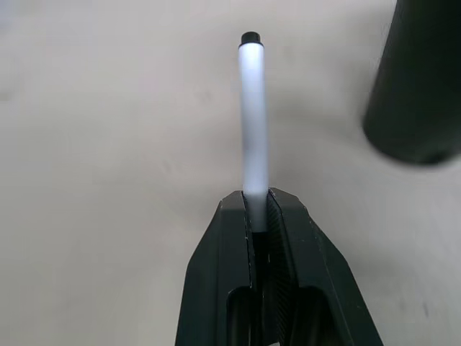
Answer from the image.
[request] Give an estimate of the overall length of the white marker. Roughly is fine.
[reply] close to 64 millimetres
